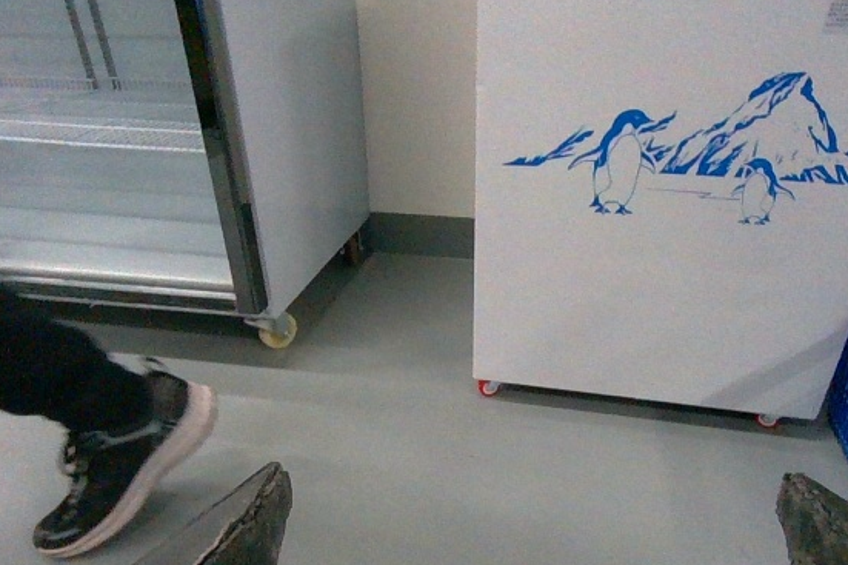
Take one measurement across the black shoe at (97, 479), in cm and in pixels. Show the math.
Real size ≈ 26.8 cm
Opposite edges: (36, 547), (187, 381)
Apparent size = sqrt((187 - 36)^2 + (547 - 381)^2) = 224 px
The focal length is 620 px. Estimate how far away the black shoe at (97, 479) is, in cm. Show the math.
Depth = focal length * real size / apparent size = 620 * 26.8 / 224 = 74.2 cm
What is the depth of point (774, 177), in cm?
70.8
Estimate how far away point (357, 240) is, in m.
1.401
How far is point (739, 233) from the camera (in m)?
0.749
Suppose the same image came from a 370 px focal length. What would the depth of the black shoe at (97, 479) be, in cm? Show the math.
Depth = focal length * real size / apparent size = 370 * 26.8 / 224 = 44.3 cm
